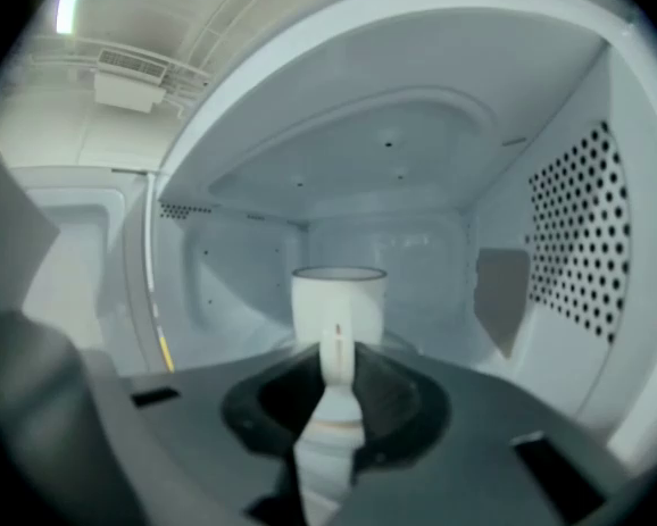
The distance between the lens and the spot at (325, 202) is 24 centimeters.
Going straight from the spot at (421, 144) to the spot at (199, 145) covers 14 centimeters.
The additional distance from the camera to the spot at (309, 248), beyond the spot at (254, 331), is 12 centimeters.
In this photo, of the spot at (421, 144) and the spot at (199, 145), the more distant one is the spot at (421, 144).
Looking through the camera, the spot at (308, 247) is about 35 centimeters away.
The distance from the camera to the spot at (346, 152) comes out to 12 centimeters.
